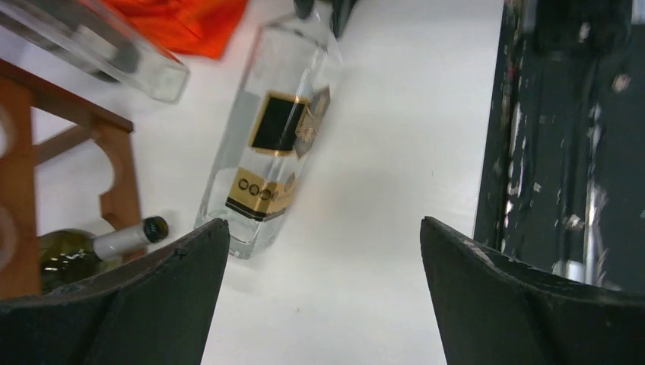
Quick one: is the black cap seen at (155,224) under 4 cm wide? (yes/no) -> yes
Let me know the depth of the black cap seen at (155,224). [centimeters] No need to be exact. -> 34 cm
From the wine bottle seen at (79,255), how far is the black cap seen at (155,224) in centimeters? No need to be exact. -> 8 cm
